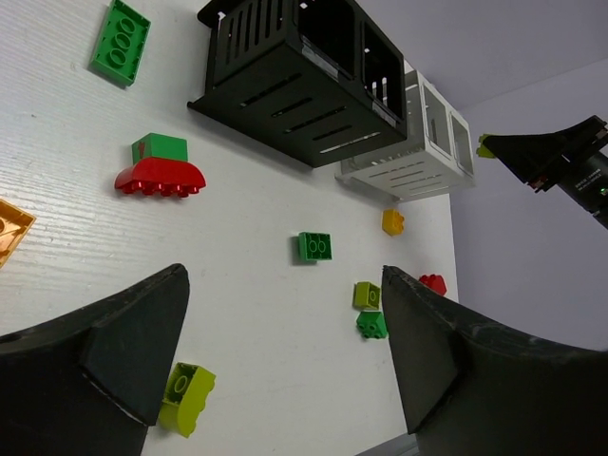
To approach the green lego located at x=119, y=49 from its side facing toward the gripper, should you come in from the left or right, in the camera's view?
right
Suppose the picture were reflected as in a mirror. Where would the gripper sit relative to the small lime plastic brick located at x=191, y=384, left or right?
left
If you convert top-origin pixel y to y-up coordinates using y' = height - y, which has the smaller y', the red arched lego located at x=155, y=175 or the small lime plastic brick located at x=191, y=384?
the small lime plastic brick
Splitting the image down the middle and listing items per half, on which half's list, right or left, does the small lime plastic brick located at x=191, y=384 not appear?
right
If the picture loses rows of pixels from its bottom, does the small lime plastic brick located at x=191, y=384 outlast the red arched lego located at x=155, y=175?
no
